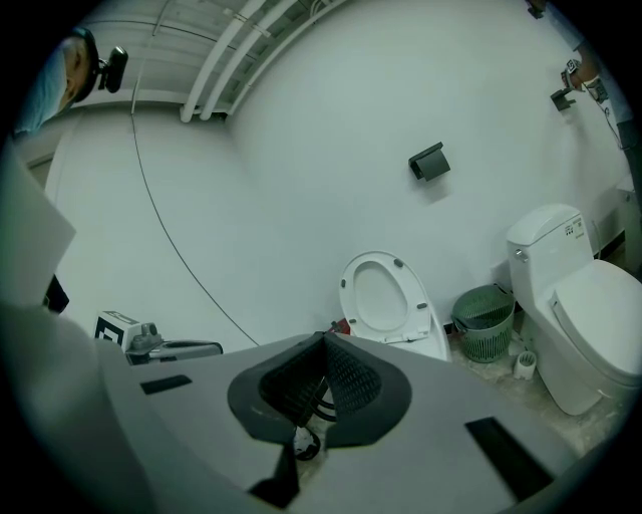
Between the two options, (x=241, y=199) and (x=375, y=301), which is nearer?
(x=375, y=301)

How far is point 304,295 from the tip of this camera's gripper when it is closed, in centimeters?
115.8

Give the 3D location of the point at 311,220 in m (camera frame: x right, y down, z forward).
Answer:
(-0.081, -0.273, 1.077)

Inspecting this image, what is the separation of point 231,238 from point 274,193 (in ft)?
1.699

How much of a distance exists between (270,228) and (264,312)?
2.214 ft

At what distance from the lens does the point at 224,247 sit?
0.861m

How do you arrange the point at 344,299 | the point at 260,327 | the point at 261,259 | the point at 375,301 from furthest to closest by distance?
the point at 261,259 → the point at 260,327 → the point at 344,299 → the point at 375,301

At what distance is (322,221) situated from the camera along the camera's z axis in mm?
1038

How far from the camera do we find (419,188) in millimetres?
682

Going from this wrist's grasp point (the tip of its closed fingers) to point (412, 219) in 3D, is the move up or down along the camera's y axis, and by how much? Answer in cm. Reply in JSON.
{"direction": "up", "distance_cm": 26.7}

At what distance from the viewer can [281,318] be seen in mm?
985

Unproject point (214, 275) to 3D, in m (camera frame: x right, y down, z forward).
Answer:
(-0.617, 0.100, 0.754)

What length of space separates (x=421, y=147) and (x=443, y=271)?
699mm

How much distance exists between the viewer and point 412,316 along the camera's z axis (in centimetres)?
54.5

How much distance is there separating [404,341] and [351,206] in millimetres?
779

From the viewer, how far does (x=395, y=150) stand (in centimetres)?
66.9

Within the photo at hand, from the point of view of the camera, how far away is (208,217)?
0.834m

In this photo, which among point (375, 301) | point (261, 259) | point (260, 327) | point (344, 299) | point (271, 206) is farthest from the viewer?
point (271, 206)

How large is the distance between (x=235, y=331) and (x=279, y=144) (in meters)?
1.325

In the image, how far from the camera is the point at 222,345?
0.642m

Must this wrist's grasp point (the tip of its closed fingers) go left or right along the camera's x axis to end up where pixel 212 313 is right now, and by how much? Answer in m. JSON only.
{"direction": "left", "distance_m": 0.575}

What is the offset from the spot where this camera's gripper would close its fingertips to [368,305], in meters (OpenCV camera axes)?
(0.219, 0.167, 0.558)

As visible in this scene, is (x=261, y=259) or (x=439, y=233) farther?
(x=261, y=259)

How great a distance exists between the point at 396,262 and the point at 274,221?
3.445 ft

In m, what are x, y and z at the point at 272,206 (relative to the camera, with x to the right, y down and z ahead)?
(-0.428, -0.440, 1.219)

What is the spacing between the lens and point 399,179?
0.716 metres

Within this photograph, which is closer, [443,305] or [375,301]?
[375,301]
